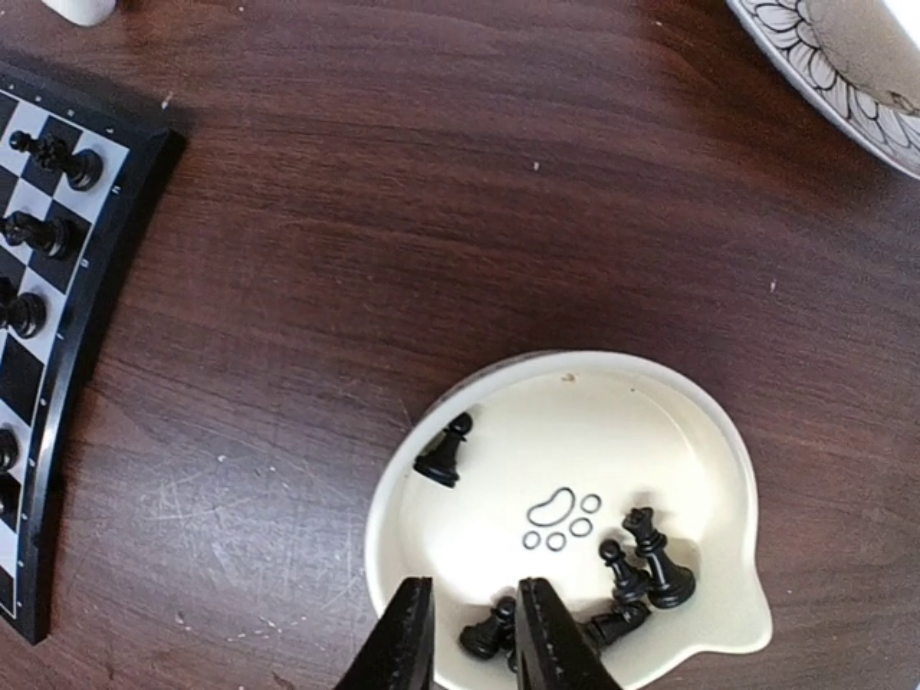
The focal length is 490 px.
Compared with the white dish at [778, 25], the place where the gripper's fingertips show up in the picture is lower.
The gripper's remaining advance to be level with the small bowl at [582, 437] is 72 millimeters.
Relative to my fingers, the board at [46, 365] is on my left.
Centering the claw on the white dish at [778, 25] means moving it 139 millimeters right and 155 millimeters up.
